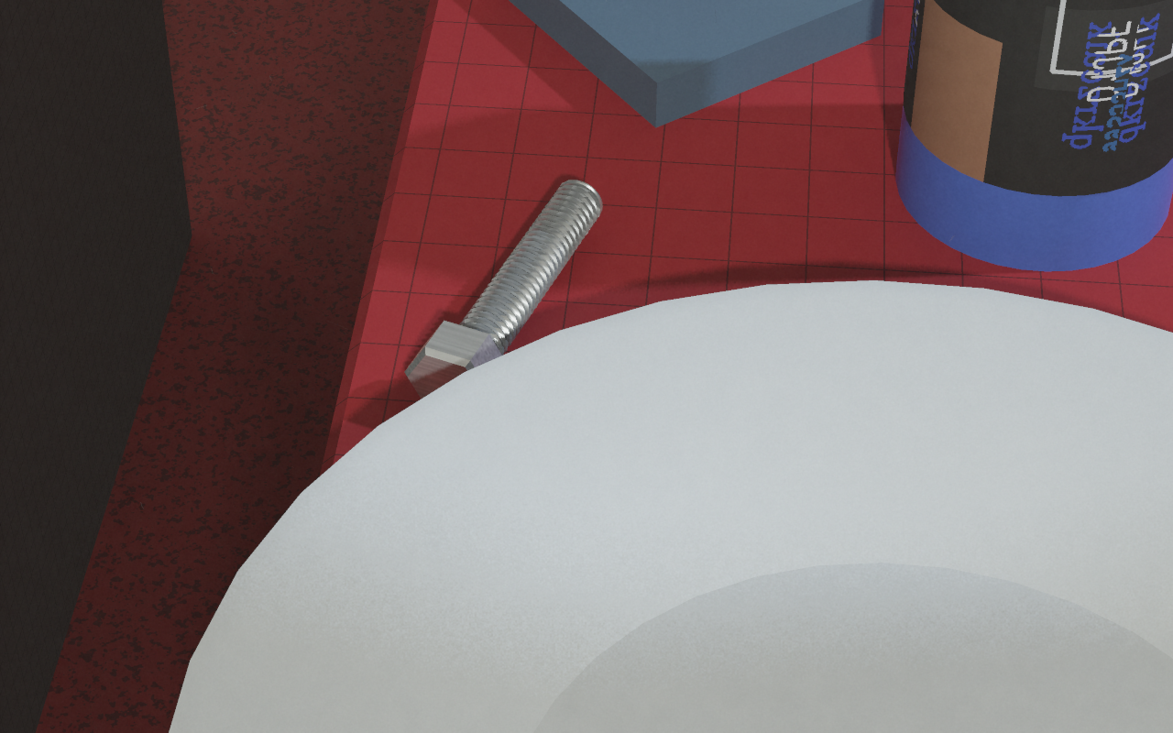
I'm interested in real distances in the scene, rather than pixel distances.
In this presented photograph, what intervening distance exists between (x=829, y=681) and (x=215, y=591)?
3.214ft

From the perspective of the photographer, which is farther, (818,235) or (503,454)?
(818,235)

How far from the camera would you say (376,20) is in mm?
1654

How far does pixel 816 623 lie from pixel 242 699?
3.08 inches

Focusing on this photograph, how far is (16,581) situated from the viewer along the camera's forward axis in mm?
1168

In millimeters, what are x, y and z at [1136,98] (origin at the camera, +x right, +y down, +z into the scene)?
(81, -40, 378)

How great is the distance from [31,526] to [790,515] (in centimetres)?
88.7

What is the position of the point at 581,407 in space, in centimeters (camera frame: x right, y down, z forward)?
(-0.1, 0.6, 35.0)

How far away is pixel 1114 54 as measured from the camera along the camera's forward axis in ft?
1.22

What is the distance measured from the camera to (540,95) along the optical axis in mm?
432

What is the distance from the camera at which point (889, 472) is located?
13.86 inches

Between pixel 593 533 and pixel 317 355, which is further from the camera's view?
pixel 317 355

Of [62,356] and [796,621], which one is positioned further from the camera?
[62,356]

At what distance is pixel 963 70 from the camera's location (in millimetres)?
381

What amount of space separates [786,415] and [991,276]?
59 millimetres

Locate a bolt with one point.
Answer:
[509, 291]

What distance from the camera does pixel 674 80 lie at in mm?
421

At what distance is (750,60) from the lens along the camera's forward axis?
42.9 centimetres
